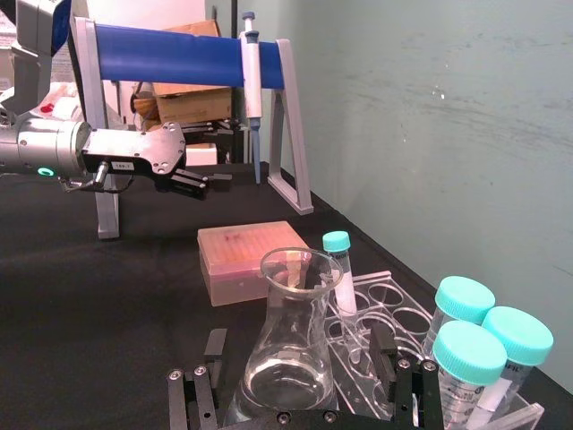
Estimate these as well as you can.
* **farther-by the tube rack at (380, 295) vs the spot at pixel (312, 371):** 13.5 centimeters
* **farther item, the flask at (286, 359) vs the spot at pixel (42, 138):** The spot at pixel (42, 138)
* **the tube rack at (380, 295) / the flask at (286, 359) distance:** 16.6 centimeters
